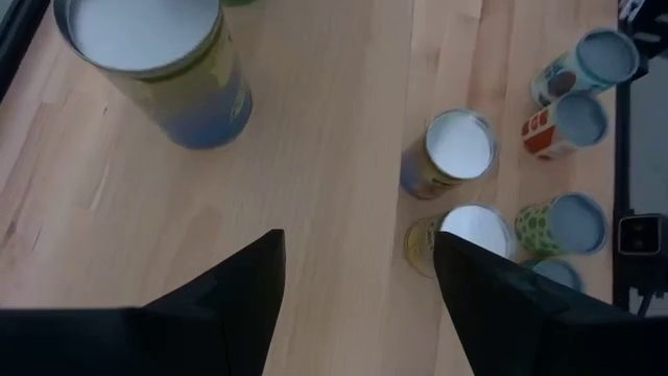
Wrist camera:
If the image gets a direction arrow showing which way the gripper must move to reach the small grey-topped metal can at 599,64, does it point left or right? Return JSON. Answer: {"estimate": "right"}
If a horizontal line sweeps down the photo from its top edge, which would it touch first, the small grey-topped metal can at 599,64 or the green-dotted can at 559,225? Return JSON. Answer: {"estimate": "the small grey-topped metal can"}
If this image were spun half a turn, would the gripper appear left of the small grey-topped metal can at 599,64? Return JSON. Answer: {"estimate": "no"}
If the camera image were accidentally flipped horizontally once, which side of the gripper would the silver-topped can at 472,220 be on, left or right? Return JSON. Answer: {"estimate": "left"}
